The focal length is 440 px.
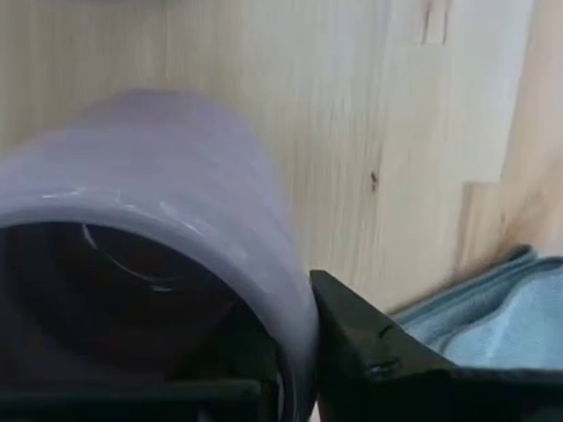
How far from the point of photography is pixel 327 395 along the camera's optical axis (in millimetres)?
84

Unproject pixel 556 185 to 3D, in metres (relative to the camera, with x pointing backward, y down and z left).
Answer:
(-0.266, -0.015, -0.157)

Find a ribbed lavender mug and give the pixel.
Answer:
(77, 279)

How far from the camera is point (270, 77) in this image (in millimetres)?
216

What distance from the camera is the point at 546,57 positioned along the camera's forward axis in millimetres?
242

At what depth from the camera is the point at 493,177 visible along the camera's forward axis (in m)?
0.256

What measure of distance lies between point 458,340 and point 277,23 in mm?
197

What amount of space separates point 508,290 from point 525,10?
149 millimetres

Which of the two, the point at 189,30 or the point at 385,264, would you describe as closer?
the point at 189,30

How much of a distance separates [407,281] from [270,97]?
0.133 metres

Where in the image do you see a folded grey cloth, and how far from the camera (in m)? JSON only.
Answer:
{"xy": [509, 316], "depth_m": 0.257}

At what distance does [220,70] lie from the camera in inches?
8.27

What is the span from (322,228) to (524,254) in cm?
11.9

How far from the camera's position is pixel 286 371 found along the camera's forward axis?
80 mm

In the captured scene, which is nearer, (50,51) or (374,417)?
(374,417)

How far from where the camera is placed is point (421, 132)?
0.240 meters

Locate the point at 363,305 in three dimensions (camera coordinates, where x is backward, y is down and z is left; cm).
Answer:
(-8.6, 1.8, -1.6)

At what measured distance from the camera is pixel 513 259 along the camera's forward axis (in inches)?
10.54

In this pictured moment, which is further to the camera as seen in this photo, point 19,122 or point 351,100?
point 351,100
